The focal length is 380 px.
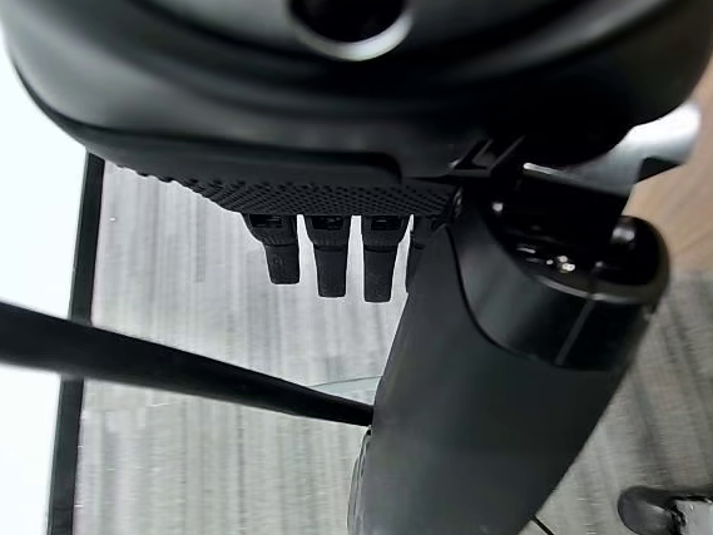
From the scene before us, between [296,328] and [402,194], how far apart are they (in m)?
0.56

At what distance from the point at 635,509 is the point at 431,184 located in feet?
1.84

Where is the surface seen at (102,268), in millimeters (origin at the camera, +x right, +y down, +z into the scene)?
(-486, 3, 743)

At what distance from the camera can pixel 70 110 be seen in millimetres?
53

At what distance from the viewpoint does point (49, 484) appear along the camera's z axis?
60.4 cm

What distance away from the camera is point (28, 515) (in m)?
0.57

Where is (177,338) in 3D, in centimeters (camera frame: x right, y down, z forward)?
(-30.3, 12.2, 65.0)

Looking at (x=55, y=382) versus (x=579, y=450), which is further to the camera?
(x=55, y=382)

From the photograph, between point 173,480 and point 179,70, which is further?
point 173,480

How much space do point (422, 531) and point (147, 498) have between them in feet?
2.16

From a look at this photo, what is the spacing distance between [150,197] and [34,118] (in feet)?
0.81

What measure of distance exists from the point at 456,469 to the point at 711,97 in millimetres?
304

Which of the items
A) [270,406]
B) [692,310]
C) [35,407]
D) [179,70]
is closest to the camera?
[179,70]

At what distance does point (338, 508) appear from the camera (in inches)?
20.03

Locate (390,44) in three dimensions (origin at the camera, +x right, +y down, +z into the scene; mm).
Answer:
(4, -25, 43)

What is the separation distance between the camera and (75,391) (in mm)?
650

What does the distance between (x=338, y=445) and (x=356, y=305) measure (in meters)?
0.20

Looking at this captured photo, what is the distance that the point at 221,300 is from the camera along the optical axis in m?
0.66

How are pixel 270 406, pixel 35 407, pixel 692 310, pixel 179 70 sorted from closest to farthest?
pixel 179 70 → pixel 270 406 → pixel 692 310 → pixel 35 407

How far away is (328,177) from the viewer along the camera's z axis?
0.209 feet

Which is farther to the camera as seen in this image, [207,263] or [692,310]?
[207,263]

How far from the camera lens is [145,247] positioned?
28.87 inches

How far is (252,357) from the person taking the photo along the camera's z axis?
607 millimetres
